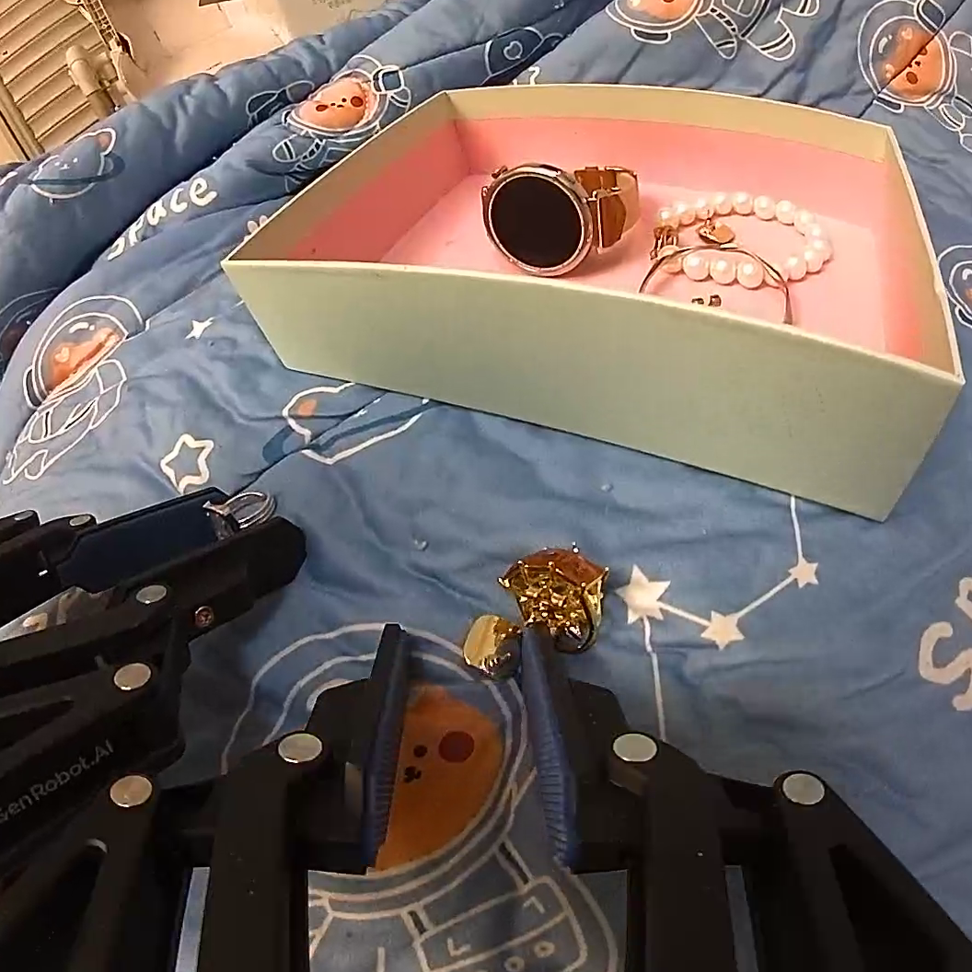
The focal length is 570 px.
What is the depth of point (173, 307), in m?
0.230
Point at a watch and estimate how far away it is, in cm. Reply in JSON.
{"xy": [548, 217], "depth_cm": 17.3}
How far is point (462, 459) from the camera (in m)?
0.152
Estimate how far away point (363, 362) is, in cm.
16.9
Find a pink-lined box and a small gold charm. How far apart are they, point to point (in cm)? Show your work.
Pink-lined box: pixel (379, 280), depth ≈ 13.3 cm
Small gold charm: pixel (558, 587), depth ≈ 11.9 cm
Offset in the image plane ≈ 8.4 cm
Depth offset = 13.3 − 11.9 = 1.4 cm
Distance = √(offset in the image plane² + depth offset²) = √(8.4² + 1.4²) = 8.5 cm
